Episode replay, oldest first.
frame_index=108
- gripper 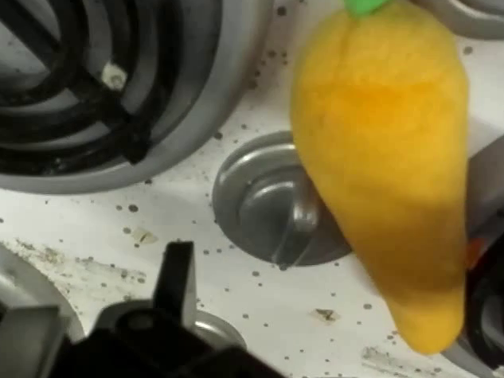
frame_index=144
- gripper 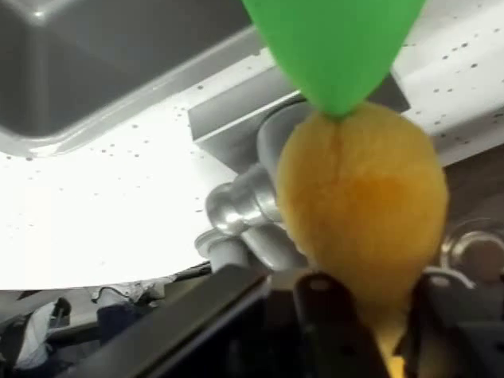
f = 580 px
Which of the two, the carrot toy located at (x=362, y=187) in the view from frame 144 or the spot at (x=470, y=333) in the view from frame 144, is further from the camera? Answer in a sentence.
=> The carrot toy located at (x=362, y=187) in the view from frame 144 is the more distant one.
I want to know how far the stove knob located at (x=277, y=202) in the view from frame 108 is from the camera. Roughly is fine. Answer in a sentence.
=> That's 7 inches.
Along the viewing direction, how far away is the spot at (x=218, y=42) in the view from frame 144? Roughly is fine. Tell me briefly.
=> Estimated at 10 inches.
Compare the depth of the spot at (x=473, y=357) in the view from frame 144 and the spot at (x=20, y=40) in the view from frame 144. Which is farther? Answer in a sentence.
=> The spot at (x=20, y=40) in the view from frame 144 is farther.
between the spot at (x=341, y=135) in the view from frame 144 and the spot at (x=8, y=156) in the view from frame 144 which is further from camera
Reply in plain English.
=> The spot at (x=8, y=156) in the view from frame 144, by depth.
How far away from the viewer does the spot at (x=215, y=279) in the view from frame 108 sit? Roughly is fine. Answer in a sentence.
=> I'd estimate 8 inches.
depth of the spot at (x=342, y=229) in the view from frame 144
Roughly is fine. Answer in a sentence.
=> The camera is 5 inches from the spot at (x=342, y=229) in the view from frame 144.
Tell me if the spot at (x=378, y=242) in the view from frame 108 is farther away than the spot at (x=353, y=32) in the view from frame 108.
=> Yes.
